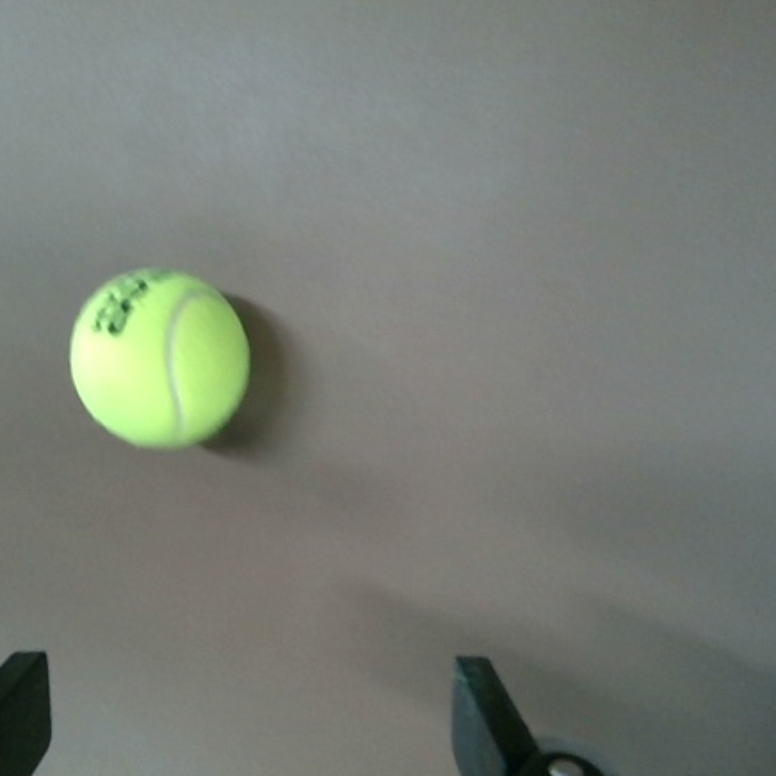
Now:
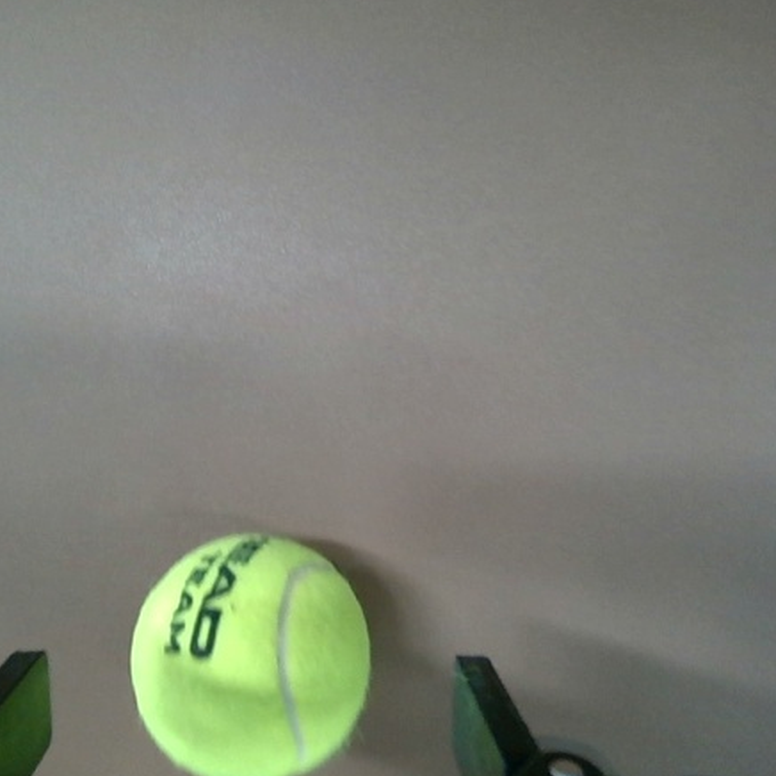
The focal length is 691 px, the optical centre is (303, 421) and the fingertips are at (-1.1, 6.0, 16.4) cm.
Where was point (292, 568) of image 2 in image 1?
[191, 289]
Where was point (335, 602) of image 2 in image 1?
[218, 316]
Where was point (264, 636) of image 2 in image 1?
[159, 325]
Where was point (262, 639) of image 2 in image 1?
[157, 327]
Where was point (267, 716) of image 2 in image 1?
[156, 377]
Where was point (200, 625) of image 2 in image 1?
[117, 314]
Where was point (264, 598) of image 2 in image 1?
[164, 303]
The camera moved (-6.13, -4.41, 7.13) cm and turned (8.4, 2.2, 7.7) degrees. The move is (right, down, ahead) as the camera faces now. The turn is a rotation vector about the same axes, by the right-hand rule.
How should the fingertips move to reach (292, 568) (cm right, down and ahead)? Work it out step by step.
Same point in image 1: (191, 289)
Lens distortion: small
Without the rotation = (191, 289) rotated by (-8.4, -2.2, -7.7) degrees = (156, 409)
Parallax in y = 409 - 568 = -159 px
Pixels from centre = 409 - 421 = -12 px
Depth = (focal length × move down - pixels from centre × move ahead) / parallax = (691 × (-4.41) - (-12) × 7.13) / (-159) = (-3047.31 - (-85.56)) / (-159) = -2961.75 / (-159) = 18.6 cm
Right of the camera = (x - centre x) × depth / focal length = (292 - 303) × 18.6 / 691 = -0.3 cm
Down from the camera = (y - centre y) × depth / focal length = (568 - 421) × 18.6 / 691 = 4.0 cm
From the fingertips = (right, down, depth) - fingertips = (-0.3, 4.0, 18.6) - (-1.1, 6.0, 16.4) = (0.8, -2.0, 2.2) cm
Between the fingers? no
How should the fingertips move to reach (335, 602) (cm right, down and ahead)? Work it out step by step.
Same point in image 1: (218, 316)
Lens distortion: small
Without the rotation = (218, 316) rotated by (-8.4, -2.2, -7.7) degrees = (185, 432)
Parallax in y = 432 - 602 = -170 px
Pixels from centre = 432 - 421 = 11 px
Depth = (focal length × move down - pixels from centre × move ahead) / parallax = (691 × (-4.41) - 11 × 7.13) / (-170) = (-3047.31 - 78.43) / (-170) = -3125.74 / (-170) = 18.4 cm
Right of the camera = (x - centre x) × depth / focal length = (335 - 303) × 18.4 / 691 = 0.9 cm
Down from the camera = (y - centre y) × depth / focal length = (602 - 421) × 18.4 / 691 = 4.8 cm
From the fingertips = (right, down, depth) - fingertips = (0.9, 4.8, 18.4) - (-1.1, 6.0, 16.4) = (2.0, -1.2, 2.0) cm
Between the fingers? no
